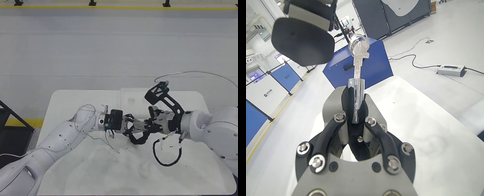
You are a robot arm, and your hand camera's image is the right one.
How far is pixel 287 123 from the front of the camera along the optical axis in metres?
2.11

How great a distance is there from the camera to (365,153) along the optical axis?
0.11m

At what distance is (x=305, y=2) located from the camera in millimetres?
86

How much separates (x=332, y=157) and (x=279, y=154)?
211.0 cm

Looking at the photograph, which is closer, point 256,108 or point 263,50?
point 256,108

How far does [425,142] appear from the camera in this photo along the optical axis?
296 mm

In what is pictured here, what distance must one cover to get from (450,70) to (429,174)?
4.557 feet

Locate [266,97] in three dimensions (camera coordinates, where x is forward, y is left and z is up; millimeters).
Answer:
(2775, 3084, 23)

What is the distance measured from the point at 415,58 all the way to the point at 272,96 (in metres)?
4.22

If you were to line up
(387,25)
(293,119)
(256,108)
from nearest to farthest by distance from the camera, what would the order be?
1. (293,119)
2. (256,108)
3. (387,25)

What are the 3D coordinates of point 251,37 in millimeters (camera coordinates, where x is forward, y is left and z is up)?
(3704, 5173, 2783)

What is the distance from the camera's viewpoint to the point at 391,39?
3.36 metres

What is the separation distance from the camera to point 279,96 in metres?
3.25

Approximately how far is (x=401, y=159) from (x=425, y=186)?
254 mm

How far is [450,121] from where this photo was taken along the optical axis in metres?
0.31

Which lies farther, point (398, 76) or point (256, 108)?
point (256, 108)

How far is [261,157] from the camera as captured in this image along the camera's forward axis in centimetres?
155.4

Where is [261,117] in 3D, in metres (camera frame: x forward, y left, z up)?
(2.397, 2.821, -0.541)

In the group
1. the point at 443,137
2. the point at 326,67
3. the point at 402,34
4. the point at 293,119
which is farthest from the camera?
the point at 402,34

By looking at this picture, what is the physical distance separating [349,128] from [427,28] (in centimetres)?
370.4

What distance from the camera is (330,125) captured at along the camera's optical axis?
7.5 cm

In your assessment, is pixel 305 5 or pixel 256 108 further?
pixel 256 108

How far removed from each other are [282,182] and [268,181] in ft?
0.98
